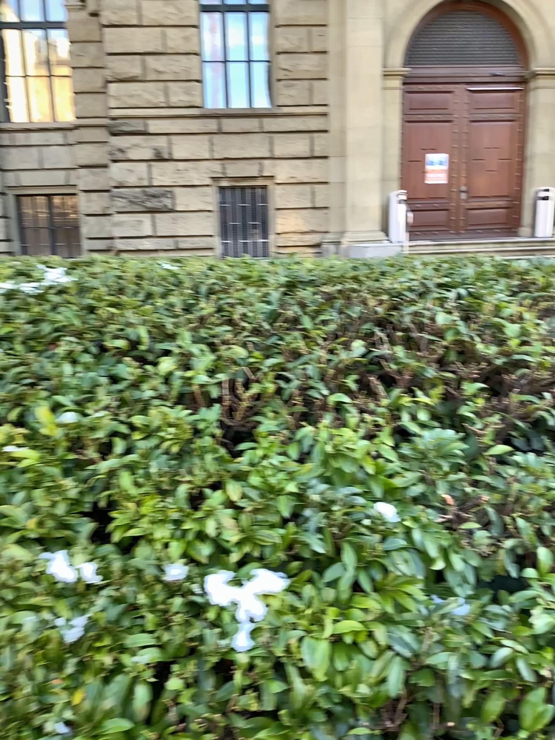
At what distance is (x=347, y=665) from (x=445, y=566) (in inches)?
12.7

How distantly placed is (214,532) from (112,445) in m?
0.38

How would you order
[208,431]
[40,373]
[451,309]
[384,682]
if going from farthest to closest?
[451,309] → [40,373] → [208,431] → [384,682]

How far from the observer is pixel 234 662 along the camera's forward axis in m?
1.27

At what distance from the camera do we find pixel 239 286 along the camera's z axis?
2.33 meters

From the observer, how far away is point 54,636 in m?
1.27

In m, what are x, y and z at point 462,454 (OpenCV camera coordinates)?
(0.54, 0.27, 1.77)

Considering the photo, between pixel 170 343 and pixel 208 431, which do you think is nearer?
pixel 208 431

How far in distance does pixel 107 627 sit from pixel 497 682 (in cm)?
80

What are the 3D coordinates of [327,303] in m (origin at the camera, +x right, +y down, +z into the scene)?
(0.19, -0.22, 2.30)

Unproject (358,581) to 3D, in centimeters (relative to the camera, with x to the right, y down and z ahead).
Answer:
(18, 49, 137)

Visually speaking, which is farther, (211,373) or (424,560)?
(211,373)

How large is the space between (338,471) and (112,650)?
2.21 ft

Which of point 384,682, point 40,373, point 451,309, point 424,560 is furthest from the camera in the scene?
point 451,309

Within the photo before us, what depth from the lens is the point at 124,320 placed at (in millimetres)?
2064

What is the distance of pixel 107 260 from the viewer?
2514 mm

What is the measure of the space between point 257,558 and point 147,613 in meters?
0.27

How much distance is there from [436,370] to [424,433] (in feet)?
2.40

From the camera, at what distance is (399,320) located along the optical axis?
2.28m

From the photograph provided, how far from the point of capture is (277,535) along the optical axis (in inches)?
56.2

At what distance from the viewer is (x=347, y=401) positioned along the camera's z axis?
5.99ft

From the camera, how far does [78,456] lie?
1.61 metres

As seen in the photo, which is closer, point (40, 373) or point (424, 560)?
point (424, 560)
